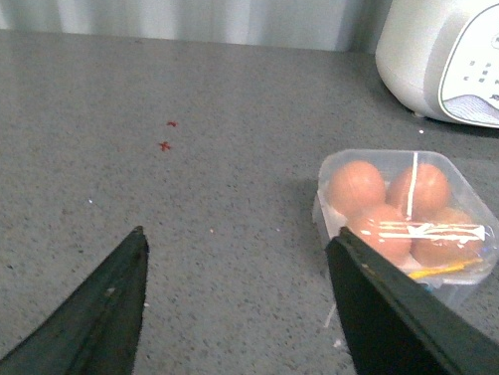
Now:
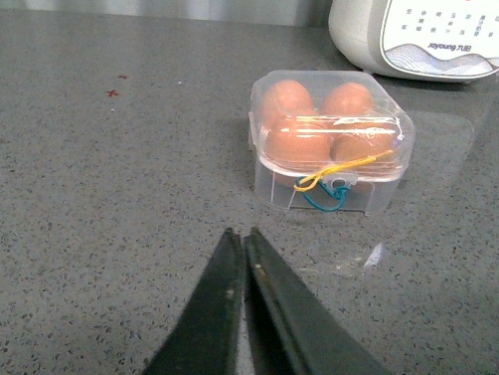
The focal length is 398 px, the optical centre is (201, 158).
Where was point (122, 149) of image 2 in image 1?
[186, 222]
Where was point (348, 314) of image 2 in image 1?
out of view
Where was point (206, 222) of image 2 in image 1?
[283, 319]
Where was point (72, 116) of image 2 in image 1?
[129, 178]
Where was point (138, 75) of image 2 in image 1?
[187, 120]
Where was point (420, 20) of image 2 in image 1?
[484, 72]
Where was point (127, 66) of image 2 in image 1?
[174, 108]
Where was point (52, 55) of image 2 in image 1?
[96, 94]
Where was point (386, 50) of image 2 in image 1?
[444, 100]
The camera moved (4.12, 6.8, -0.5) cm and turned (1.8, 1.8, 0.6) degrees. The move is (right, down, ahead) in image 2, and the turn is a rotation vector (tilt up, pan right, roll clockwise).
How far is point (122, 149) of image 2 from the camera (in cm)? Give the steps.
Match in image 1: (186, 222)
Lens distortion: small
Without the rotation = (186, 222) rotated by (-1.8, -1.8, -0.6) degrees = (174, 235)
Shift in y = 235 - 149 = 86 px
Pixels from centre = 235 - 158 = 77 px
Depth = (focal length × move down - pixels from centre × move ahead) / shift = (398 × 6.8 - 77 × (-0.5)) / 86 = (2706.4 - (-38.5)) / 86 = 2744.9 / 86 = 31.9 cm
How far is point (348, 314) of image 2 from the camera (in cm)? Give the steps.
Match in image 1: out of view, so can't triangulate
Depth ≈ 19.8 cm
